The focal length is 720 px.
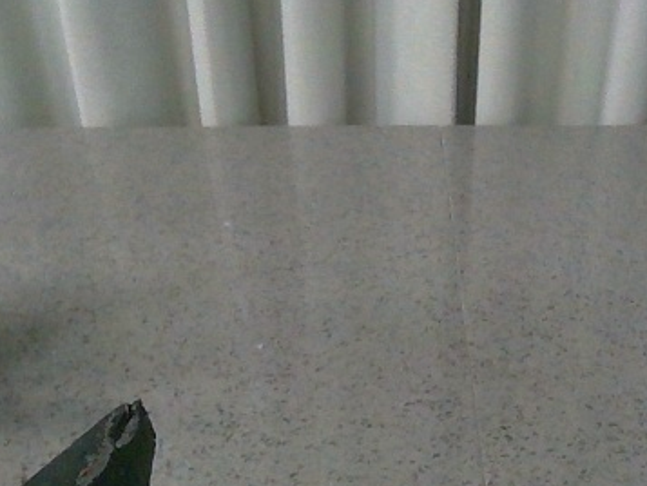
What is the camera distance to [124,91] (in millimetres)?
716

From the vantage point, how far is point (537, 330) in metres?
0.39

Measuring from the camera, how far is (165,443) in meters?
0.33

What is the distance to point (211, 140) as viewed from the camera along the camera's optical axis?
66.1 cm

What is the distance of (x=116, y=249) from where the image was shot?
1.602 ft

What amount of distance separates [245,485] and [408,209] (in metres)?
0.27

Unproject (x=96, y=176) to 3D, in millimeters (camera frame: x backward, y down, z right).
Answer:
(-599, -54, -183)

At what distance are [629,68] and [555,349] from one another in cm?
39.0

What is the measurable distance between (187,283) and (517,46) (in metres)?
0.40

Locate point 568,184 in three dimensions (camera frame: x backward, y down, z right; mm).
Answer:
(-556, -46, 192)

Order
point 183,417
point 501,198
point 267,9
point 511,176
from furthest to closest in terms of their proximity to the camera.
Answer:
point 267,9 > point 511,176 > point 501,198 > point 183,417

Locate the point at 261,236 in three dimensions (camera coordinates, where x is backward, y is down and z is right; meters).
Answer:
(-0.497, -0.004, -0.041)

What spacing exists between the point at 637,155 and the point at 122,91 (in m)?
0.48

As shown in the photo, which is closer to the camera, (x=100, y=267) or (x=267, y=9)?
(x=100, y=267)

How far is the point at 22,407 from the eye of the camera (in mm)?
351

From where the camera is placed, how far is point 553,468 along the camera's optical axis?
30.1 centimetres

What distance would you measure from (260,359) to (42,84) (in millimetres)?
496

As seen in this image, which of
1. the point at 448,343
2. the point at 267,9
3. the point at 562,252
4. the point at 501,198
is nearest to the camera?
the point at 448,343

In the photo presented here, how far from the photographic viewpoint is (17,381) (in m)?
0.37

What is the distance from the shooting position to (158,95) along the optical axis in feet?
2.42

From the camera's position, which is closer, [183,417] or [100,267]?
[183,417]

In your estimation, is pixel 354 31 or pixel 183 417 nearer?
pixel 183 417

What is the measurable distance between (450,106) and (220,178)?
0.810 ft
